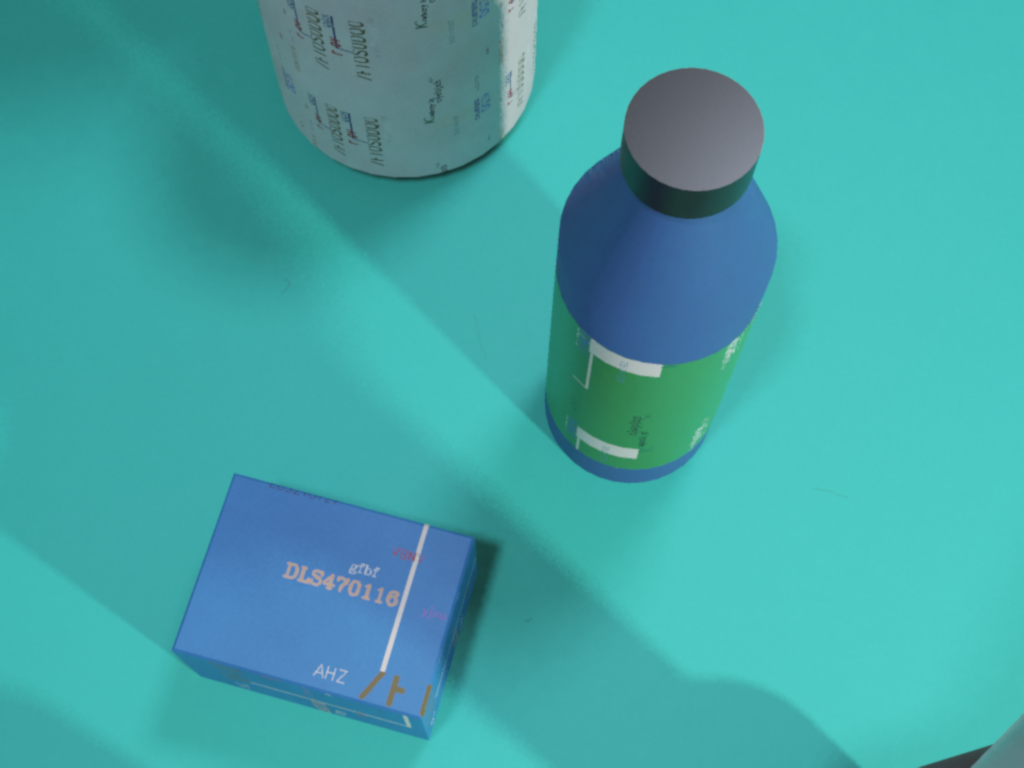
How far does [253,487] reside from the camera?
424 millimetres

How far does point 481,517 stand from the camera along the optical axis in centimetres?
46.8

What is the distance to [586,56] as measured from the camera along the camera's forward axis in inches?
20.72

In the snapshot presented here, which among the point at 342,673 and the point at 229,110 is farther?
the point at 229,110

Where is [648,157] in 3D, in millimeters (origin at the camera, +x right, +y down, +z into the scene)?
(29, -48, 316)

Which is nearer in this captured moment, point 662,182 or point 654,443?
point 662,182

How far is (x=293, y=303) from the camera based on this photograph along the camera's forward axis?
0.49 metres

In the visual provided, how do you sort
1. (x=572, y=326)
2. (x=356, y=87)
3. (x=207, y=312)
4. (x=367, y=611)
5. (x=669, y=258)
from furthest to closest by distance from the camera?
(x=207, y=312), (x=356, y=87), (x=367, y=611), (x=572, y=326), (x=669, y=258)

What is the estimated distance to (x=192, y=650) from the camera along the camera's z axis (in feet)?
1.34

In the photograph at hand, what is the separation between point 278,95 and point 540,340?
0.13 metres

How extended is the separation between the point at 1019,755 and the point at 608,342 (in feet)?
0.58

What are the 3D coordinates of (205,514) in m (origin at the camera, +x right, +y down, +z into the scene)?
(-0.096, 0.041, 0.467)

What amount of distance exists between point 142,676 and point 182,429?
0.258 ft

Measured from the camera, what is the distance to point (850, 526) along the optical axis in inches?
18.41

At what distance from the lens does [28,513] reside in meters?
0.47

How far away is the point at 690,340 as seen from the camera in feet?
1.18

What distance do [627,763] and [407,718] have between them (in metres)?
0.07
